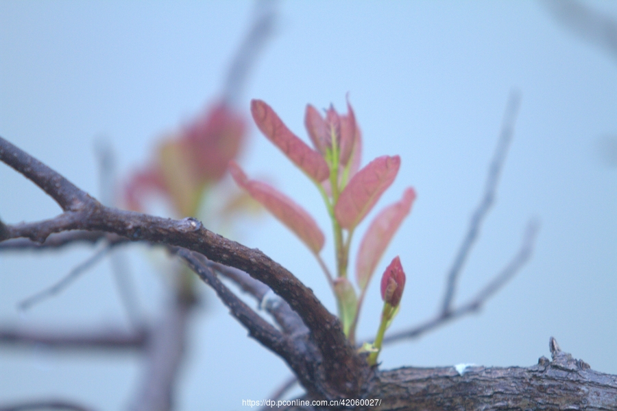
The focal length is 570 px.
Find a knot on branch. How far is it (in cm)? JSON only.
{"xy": [563, 359], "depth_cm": 14.4}
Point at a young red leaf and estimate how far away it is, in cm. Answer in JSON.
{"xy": [380, 237], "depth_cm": 17.3}
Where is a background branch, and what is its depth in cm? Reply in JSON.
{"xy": [478, 296], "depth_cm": 23.7}
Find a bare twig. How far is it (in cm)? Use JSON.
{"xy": [485, 200], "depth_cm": 20.6}
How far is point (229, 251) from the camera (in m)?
0.120
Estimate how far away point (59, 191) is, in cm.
11.4
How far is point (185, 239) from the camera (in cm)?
11.5
